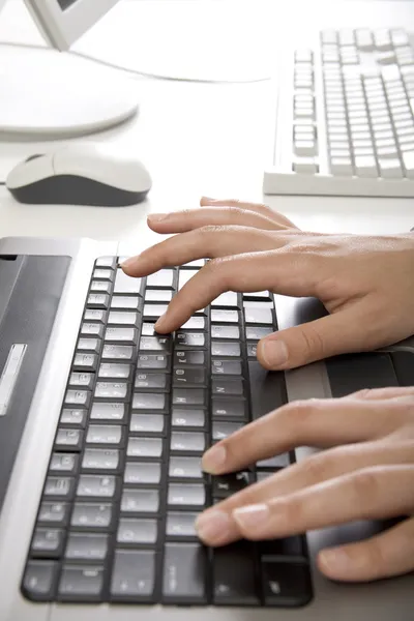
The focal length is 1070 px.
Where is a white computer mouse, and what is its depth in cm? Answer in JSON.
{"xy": [81, 177], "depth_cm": 91.4}
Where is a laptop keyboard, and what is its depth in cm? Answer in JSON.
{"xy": [158, 455], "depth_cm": 65.6}
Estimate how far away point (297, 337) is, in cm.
72.6
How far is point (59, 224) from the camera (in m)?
0.911
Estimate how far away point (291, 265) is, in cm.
76.9
